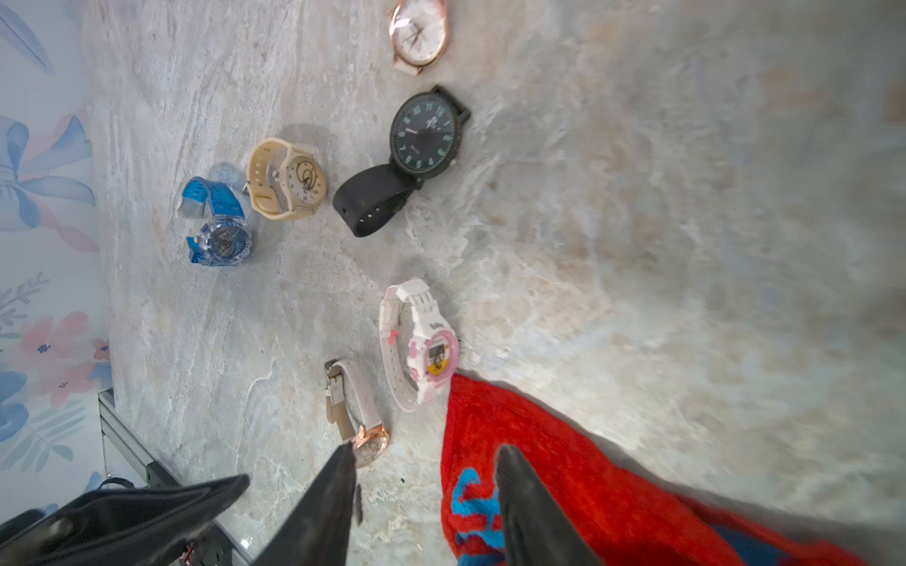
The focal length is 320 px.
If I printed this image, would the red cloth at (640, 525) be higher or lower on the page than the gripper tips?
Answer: Lower.
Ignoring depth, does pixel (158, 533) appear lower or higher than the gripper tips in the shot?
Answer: Lower.
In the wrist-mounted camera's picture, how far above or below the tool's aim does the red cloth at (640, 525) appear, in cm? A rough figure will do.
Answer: 7 centimetres down.
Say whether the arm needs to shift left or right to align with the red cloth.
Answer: Right.
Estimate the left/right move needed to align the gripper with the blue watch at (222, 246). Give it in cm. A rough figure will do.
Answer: 17 centimetres to the left.
